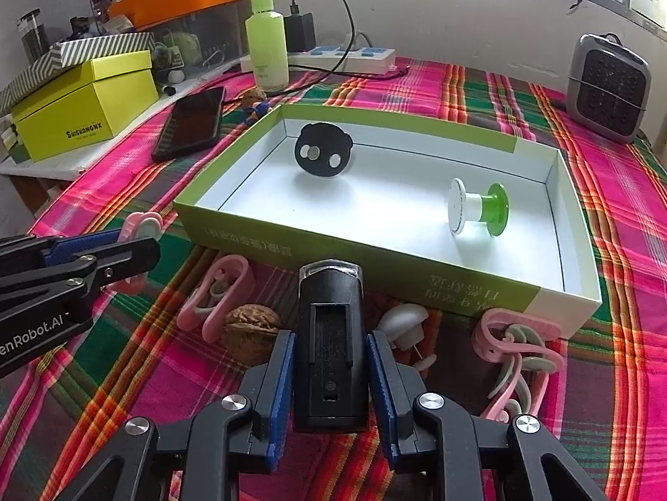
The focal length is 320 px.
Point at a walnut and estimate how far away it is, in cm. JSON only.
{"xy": [252, 328], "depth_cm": 13.6}
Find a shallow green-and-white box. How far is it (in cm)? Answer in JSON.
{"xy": [330, 249], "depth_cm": 15.4}
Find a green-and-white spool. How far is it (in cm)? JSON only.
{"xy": [477, 207], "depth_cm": 17.0}
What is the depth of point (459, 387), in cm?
13.2
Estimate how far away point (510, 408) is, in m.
0.109
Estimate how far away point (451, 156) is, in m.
0.239
